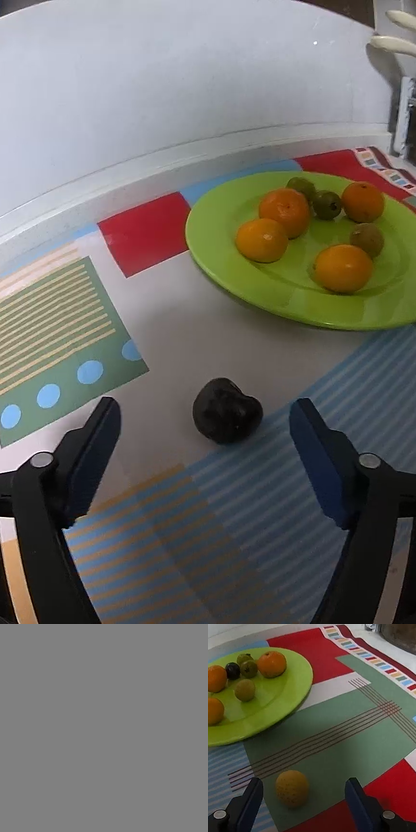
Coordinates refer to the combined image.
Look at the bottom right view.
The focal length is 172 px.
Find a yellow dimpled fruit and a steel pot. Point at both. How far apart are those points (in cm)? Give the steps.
Yellow dimpled fruit: at (292, 788), depth ≈ 11.7 cm
Steel pot: at (413, 626), depth ≈ 25.3 cm
Gap across the image ≈ 35.6 cm
Depth gap = 25.3 − 11.7 = 13.6 cm
Total distance = √(gap across the image² + depth gap²) = √(35.6² + 13.6²) = 38.1 cm
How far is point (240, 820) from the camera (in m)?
0.071
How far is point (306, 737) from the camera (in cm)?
17.2
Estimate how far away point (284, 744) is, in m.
0.168
